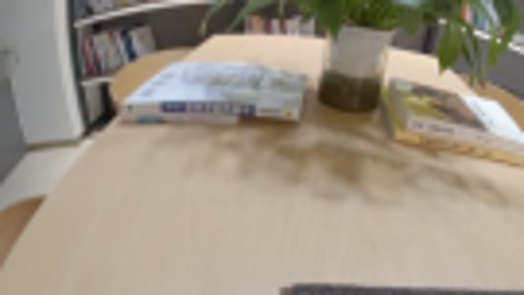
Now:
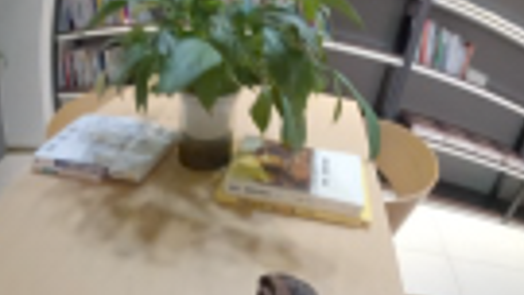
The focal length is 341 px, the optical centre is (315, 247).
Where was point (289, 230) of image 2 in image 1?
[478, 169]
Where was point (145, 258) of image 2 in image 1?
[361, 198]
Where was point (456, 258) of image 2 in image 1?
hidden
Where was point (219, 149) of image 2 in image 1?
[373, 89]
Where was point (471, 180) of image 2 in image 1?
hidden
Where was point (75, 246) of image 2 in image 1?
[250, 194]
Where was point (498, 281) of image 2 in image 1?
out of view
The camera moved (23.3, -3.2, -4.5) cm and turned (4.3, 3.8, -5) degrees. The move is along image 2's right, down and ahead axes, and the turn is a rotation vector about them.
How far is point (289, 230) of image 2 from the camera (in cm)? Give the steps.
Same point in image 1: (478, 169)
Lens distortion: too large to triangulate
Depth by eye ≈ 47.1 cm
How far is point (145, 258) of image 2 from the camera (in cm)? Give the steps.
Same point in image 1: (361, 198)
Lens distortion: too large to triangulate
Depth by eye ≈ 37.8 cm
